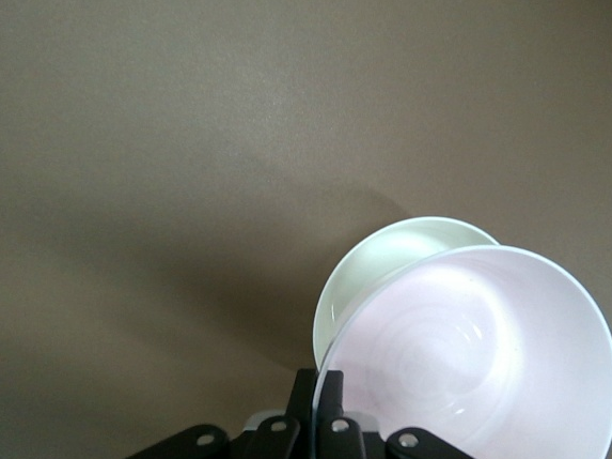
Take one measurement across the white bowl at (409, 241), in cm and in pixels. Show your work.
True span ≈ 10.9 cm
Edges: (314, 322), (461, 220)
Span in pixels = √((461 - 314)² + (322 - 220)²) = 179 px
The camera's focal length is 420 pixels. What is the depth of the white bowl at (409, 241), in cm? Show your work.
Distance = focal length × true span / span in pixels = 420 × 10.9 / 179 = 25.6 cm
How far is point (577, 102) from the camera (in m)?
0.27
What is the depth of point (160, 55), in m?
0.22
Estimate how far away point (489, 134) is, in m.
0.26
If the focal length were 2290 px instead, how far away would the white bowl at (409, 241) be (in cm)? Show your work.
Distance = focal length × true span / span in pixels = 2290 × 10.9 / 179 = 139.4 cm
